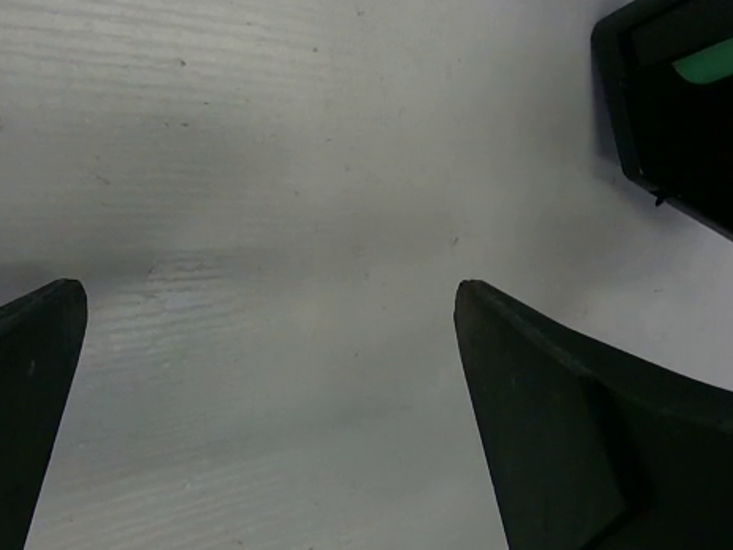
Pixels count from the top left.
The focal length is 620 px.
1. Can you tell me which way the gripper should slide sideways to avoid the bin at pixel (706, 154)?
A) left B) right
A
2. Moving forward 20 cm, would the gripper's fingertips stop short of the bin at pixel (706, 154)?
A) Yes B) No
B
